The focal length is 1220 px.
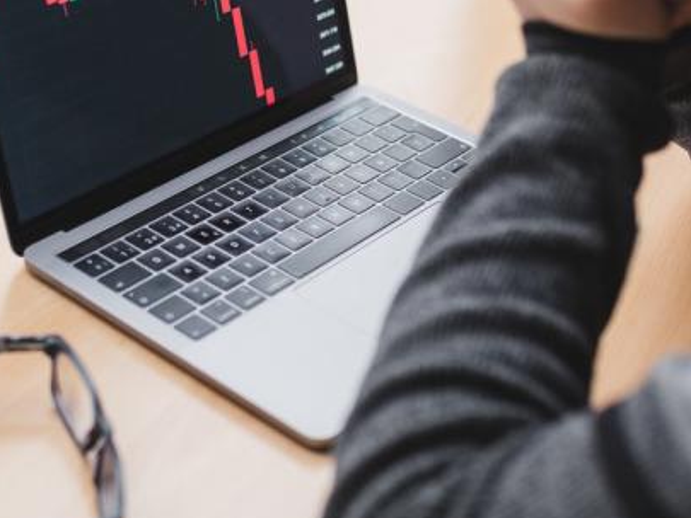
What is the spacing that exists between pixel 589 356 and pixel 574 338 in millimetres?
18

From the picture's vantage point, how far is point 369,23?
3.78ft

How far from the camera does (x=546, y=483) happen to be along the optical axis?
47 cm

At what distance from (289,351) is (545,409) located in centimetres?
23

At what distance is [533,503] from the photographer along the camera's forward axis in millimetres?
469

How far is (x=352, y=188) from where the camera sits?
0.88 metres

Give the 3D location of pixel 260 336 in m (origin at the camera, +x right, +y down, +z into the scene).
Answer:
(-0.05, 0.05, 0.75)

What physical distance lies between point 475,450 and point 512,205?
0.42 ft

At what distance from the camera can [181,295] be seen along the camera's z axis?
780 mm

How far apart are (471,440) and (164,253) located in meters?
0.36

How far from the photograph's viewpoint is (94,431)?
2.25ft

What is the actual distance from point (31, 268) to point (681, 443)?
53 cm

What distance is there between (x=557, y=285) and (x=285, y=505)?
0.20 metres

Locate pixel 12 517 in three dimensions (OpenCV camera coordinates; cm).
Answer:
(-18, 14, 65)

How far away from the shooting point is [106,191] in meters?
0.85

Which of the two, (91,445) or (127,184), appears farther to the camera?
(127,184)

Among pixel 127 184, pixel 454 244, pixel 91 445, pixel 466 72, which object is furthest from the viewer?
pixel 466 72

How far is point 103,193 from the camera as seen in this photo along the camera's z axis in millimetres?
851

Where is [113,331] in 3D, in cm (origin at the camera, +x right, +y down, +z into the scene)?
(-15, 5, 79)

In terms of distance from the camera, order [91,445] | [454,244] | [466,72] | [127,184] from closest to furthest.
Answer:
[454,244] < [91,445] < [127,184] < [466,72]

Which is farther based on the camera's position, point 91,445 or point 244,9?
point 244,9

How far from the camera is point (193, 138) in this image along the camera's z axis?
897 mm

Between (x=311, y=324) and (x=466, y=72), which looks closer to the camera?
(x=311, y=324)
